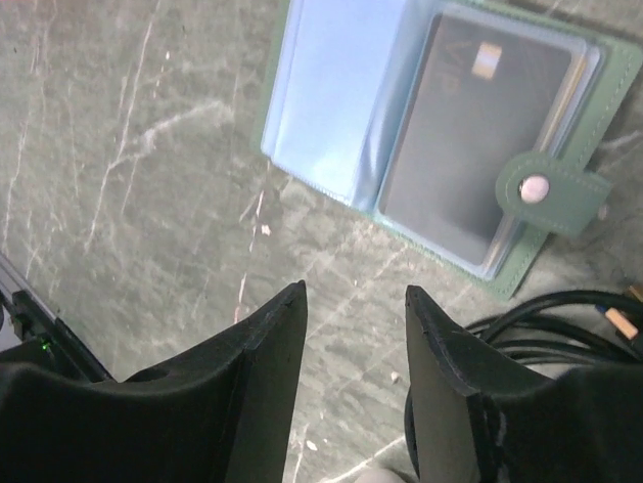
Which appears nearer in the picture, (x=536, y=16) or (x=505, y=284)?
(x=536, y=16)

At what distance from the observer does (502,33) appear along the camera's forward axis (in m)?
0.15

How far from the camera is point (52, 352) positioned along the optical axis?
50.3cm

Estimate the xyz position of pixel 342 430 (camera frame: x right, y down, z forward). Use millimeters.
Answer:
(13, 113, 266)

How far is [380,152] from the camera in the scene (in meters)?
0.19

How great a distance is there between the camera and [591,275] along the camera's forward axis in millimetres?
157

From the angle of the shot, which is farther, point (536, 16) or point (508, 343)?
point (508, 343)

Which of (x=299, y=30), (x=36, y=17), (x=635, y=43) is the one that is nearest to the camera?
(x=635, y=43)

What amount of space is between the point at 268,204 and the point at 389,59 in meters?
0.11

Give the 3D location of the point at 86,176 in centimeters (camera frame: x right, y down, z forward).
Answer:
(-19.7, -5.5, 39.6)

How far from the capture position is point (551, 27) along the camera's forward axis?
143 mm

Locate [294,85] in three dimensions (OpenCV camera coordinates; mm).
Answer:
(-12, -75, 214)

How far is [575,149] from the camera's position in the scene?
14.9cm

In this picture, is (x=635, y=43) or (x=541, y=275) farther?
(x=541, y=275)

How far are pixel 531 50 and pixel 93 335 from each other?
1.532 feet

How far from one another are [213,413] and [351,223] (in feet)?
0.55

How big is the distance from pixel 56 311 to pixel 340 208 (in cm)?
42.6

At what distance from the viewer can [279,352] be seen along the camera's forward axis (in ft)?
0.35

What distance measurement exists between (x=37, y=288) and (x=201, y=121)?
375 mm

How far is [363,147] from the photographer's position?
7.76 inches

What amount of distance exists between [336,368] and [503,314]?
4.29 inches

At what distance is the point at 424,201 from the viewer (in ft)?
0.60

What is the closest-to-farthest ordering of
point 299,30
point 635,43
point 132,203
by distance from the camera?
1. point 635,43
2. point 299,30
3. point 132,203
